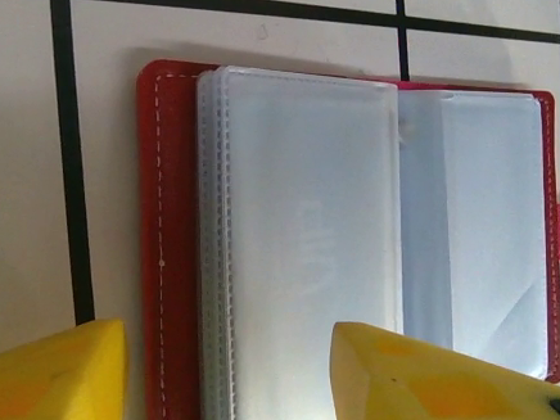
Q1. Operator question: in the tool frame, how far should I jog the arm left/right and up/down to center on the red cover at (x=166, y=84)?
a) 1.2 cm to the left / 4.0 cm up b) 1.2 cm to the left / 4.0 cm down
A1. a

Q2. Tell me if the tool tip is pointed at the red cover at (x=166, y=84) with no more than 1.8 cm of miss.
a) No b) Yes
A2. a

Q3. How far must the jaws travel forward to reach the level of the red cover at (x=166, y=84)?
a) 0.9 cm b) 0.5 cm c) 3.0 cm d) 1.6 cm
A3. c

